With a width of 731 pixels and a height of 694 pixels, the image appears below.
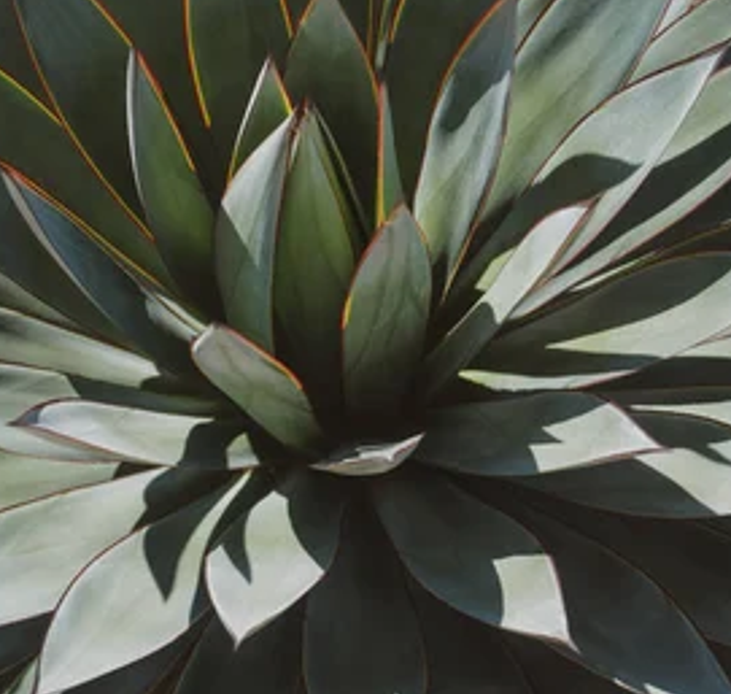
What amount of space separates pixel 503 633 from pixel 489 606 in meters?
0.32

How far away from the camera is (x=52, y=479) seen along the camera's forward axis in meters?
2.23

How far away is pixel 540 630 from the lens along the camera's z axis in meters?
1.82

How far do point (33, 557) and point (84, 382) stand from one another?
0.28 metres

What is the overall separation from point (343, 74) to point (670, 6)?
59 centimetres

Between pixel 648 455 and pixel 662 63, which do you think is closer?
pixel 648 455

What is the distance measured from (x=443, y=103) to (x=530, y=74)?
0.26 metres

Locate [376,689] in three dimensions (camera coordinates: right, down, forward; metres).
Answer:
(0.01, 0.45, 1.99)

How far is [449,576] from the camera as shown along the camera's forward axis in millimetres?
1977

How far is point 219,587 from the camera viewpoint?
6.02 ft

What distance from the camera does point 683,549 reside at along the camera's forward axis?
224 cm

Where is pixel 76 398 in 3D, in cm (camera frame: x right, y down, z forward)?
(-40, 7, 212)

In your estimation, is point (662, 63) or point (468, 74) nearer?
point (468, 74)

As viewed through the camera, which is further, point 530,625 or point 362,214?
point 362,214

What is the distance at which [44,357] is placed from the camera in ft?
7.30

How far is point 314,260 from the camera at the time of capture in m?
2.09

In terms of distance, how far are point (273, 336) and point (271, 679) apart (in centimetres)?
48

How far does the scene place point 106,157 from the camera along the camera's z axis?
2309 mm

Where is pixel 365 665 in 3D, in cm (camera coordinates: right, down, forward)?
(0, 43, 203)

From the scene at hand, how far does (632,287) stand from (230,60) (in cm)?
67

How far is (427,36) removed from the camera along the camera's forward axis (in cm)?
224
